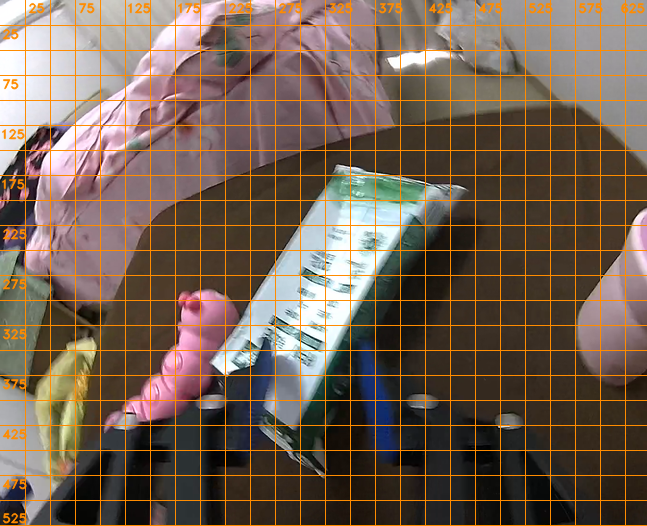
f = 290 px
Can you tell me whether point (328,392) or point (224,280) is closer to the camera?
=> point (328,392)
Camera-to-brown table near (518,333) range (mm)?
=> 116
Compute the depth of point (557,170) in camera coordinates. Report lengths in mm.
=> 162
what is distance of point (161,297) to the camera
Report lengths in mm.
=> 227
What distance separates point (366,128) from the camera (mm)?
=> 377
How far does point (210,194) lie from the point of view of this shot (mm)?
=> 306
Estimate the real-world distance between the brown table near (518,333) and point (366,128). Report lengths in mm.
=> 343
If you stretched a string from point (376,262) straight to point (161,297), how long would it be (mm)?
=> 194
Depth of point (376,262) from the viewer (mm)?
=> 127
